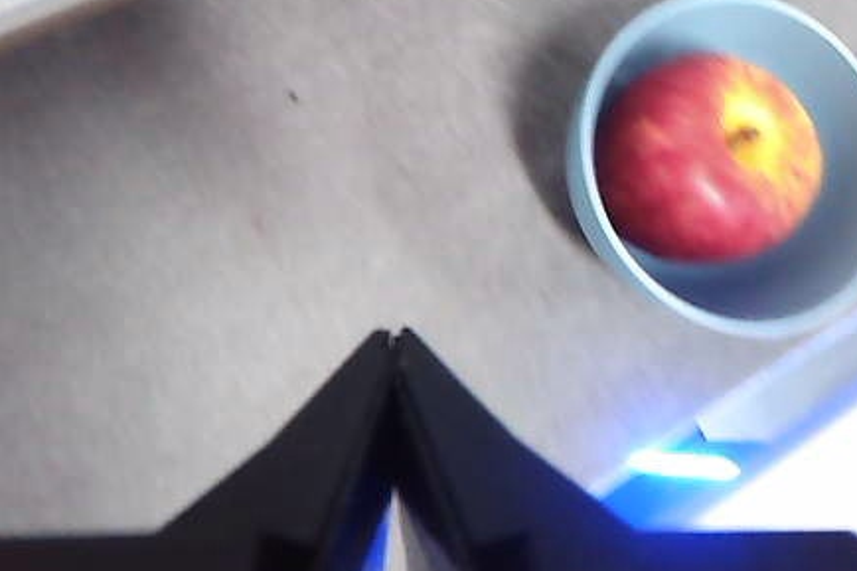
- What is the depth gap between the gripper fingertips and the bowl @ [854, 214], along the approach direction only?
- 18 cm
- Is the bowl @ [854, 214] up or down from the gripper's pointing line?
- down
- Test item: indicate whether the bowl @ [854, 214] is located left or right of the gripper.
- right
